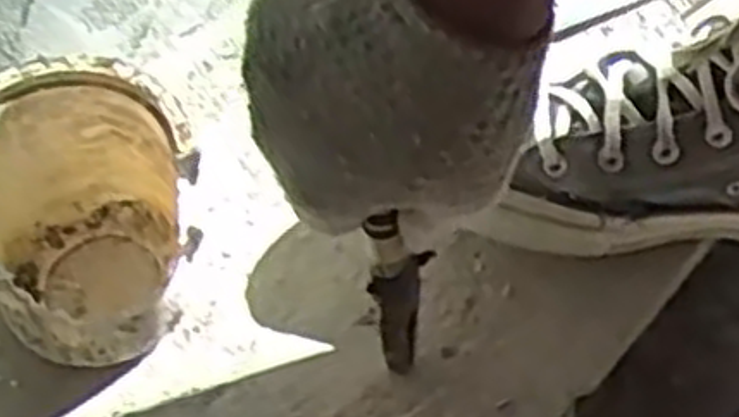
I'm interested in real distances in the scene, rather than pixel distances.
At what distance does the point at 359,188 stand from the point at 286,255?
0.700 feet

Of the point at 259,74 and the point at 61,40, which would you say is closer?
the point at 259,74

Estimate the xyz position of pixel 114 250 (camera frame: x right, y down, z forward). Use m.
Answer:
(-0.124, 0.021, 0.574)

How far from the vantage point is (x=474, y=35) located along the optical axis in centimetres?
33.0

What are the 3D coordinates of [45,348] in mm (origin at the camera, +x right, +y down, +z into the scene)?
(-143, 62, 520)

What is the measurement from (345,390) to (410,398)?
0.03 metres

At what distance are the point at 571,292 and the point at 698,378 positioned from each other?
7.8cm

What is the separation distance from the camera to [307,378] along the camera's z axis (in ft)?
1.75

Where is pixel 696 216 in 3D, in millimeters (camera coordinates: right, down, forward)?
(151, 4, 547)

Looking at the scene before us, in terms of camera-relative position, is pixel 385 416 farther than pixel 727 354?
No

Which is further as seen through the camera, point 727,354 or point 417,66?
point 727,354

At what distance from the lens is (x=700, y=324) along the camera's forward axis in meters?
0.60

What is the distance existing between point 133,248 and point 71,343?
0.249ft

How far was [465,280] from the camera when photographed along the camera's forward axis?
0.56 m

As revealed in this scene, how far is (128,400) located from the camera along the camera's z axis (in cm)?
53.0

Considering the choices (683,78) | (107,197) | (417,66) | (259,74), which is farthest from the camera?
(107,197)

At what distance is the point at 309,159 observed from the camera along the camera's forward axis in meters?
0.37

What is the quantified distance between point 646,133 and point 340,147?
0.694 ft

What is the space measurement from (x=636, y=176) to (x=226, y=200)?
0.663 feet

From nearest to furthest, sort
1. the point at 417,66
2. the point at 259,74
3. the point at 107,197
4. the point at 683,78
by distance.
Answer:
the point at 417,66 → the point at 259,74 → the point at 683,78 → the point at 107,197

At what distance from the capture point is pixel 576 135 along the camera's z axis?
1.743ft

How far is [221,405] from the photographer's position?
0.53 m

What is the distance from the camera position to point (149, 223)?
1.897 ft
